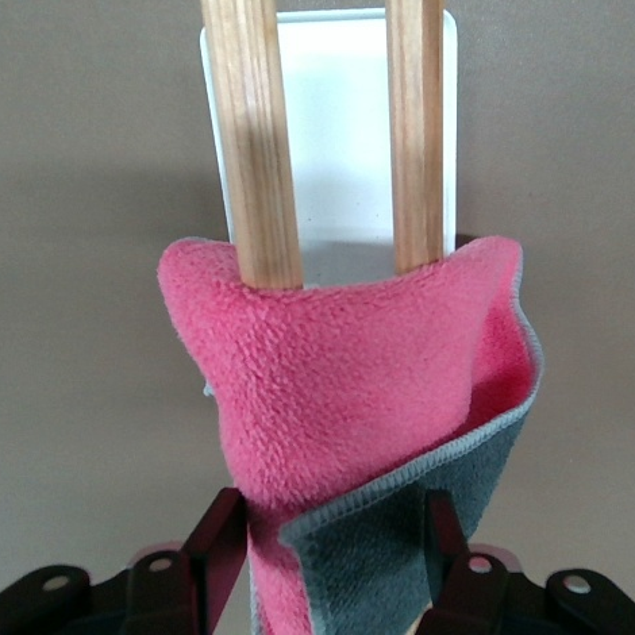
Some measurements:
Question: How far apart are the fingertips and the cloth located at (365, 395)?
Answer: 5.4 cm

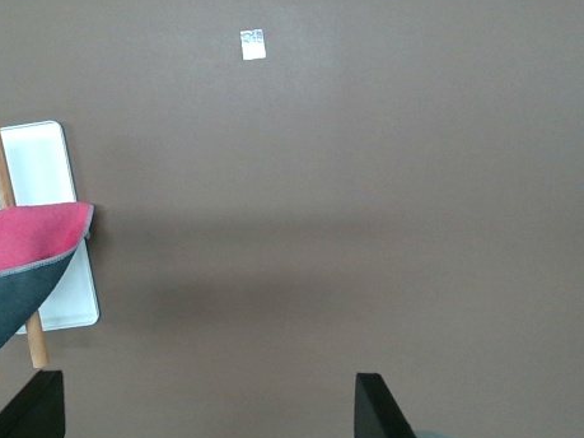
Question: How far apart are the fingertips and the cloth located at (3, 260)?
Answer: 35.8 cm

